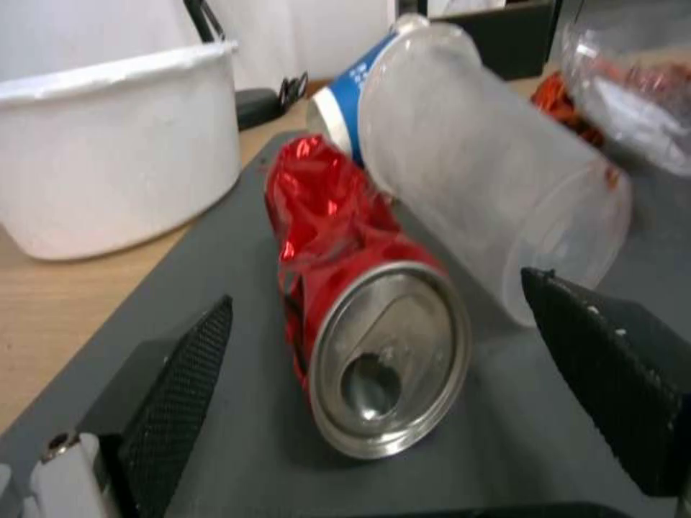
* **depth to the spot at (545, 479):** 111 mm
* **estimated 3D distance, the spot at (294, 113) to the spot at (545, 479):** 495 mm
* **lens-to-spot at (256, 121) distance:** 506 mm
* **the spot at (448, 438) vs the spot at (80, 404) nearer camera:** the spot at (448, 438)
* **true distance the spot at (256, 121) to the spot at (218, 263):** 314 mm
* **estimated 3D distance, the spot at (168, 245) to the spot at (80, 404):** 122 mm
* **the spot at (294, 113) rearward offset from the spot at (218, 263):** 296 mm
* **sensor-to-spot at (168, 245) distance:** 265 mm
